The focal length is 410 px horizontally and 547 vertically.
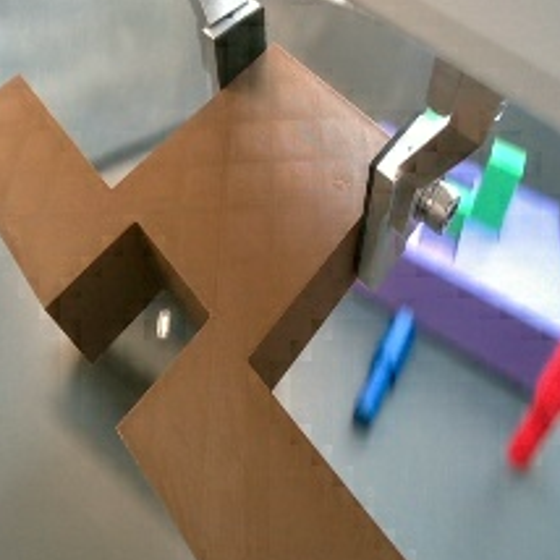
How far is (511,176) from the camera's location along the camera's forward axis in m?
0.38

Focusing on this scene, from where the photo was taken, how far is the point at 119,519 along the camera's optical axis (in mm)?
220

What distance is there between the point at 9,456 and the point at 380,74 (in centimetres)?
57.4

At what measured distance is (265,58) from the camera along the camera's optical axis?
15.2 cm

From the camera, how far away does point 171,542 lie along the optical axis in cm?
21.7

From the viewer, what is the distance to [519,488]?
0.28 metres

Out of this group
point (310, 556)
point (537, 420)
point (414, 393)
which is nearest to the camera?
point (310, 556)

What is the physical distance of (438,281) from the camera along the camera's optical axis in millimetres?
346

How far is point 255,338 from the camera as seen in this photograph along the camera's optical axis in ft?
0.36

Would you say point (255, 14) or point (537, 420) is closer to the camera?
point (255, 14)

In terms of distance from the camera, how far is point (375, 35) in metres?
0.60

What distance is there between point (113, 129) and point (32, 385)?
0.28 metres

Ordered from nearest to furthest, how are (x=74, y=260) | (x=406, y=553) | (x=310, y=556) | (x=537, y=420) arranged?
(x=310, y=556), (x=74, y=260), (x=406, y=553), (x=537, y=420)

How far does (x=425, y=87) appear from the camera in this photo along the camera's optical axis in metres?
0.59

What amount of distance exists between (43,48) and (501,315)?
485 mm

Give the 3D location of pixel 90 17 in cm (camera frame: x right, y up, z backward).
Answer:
(-22.3, 23.2, -47.6)

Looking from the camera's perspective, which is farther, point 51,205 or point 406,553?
point 406,553

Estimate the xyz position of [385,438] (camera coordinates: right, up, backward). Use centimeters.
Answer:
(7.5, -8.4, -28.9)

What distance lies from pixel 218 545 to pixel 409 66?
607 mm

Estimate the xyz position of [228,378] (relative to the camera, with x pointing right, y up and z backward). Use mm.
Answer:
(-13, -19, -105)

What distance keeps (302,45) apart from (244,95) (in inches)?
21.85

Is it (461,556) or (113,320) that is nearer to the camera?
(113,320)
